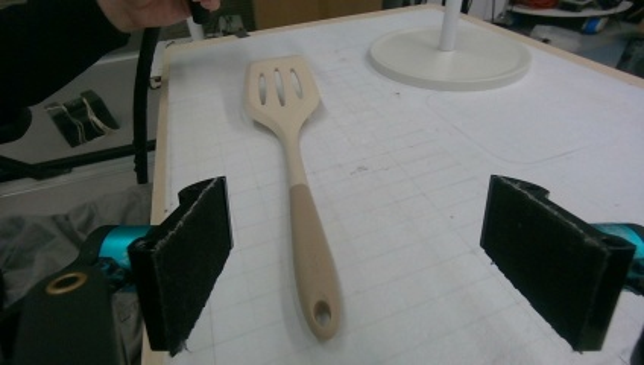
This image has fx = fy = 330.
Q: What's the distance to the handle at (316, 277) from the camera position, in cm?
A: 18.6 cm
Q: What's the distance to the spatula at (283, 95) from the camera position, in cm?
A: 37.8 cm
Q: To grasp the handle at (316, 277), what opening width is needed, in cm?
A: 2.3 cm
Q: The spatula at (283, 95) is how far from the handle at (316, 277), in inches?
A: 9.8 in
